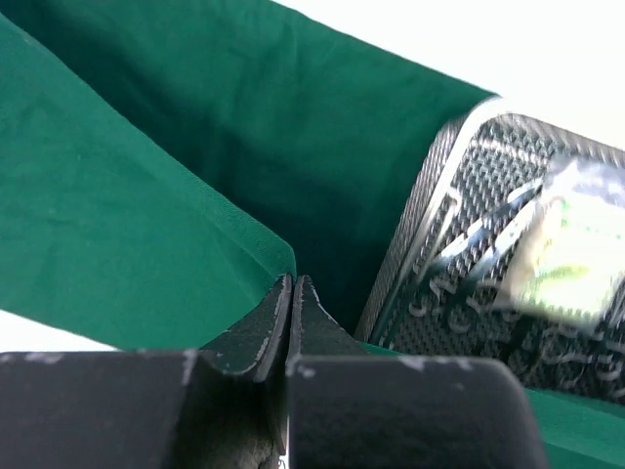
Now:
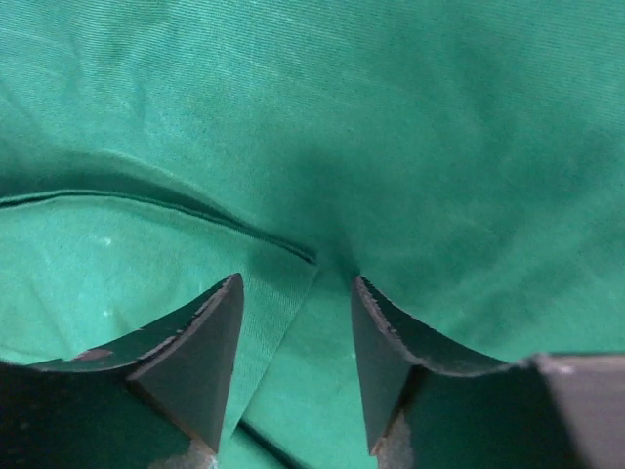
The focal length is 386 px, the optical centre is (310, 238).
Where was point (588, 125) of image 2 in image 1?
[201, 106]
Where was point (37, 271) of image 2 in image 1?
out of view
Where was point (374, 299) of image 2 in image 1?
on the gripper
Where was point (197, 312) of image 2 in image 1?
on the gripper
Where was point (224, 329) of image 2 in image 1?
on the gripper
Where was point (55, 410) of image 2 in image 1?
on the gripper
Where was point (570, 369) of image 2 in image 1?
on the gripper
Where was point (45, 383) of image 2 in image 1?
on the gripper
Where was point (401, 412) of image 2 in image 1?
on the gripper
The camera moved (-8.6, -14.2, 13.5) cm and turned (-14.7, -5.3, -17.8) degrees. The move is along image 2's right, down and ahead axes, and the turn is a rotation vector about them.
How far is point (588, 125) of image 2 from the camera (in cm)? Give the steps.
In image 1: (201, 106)
Lens distortion: small
With the camera's turn undone = (201, 106) rotated by (14.7, 5.3, 17.8) degrees = (293, -40)
Disparity in x = 293 - 588 = -295 px
Pixels from centre = 293 - 310 = -17 px
Depth = (focal length × move right - pixels from centre × move ahead) / disparity = (386 × (-8.6) - (-17) × 13.5) / (-295) = (-3319.6 - (-229.5)) / (-295) = -3090.1 / (-295) = 10.5 cm
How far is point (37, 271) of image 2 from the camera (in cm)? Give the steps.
In image 1: out of view, so can't triangulate
Estimated depth ≈ 19.9 cm
